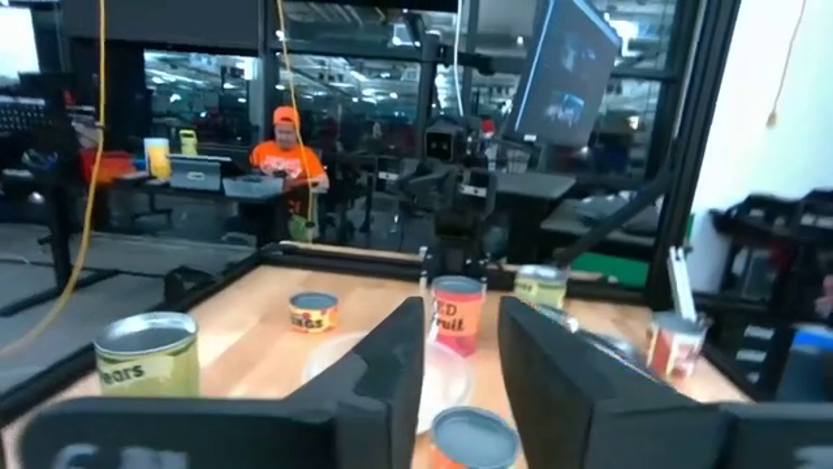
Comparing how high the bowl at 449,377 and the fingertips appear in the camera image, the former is lower.
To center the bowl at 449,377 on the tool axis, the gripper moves 18 millimeters to the right and 217 millimeters down.
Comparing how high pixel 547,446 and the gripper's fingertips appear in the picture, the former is lower.
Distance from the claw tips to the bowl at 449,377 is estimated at 332 millimeters.
